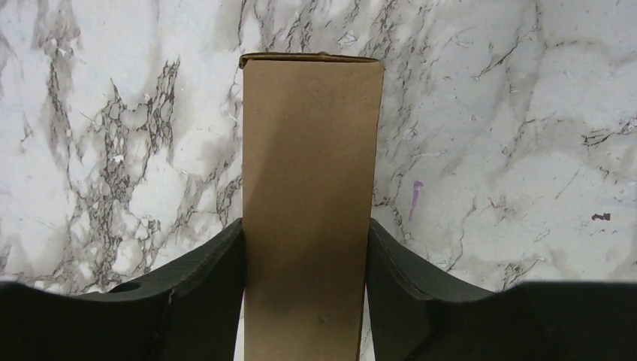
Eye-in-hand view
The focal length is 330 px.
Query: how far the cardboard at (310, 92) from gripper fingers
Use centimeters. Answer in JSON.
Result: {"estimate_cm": 6.2}
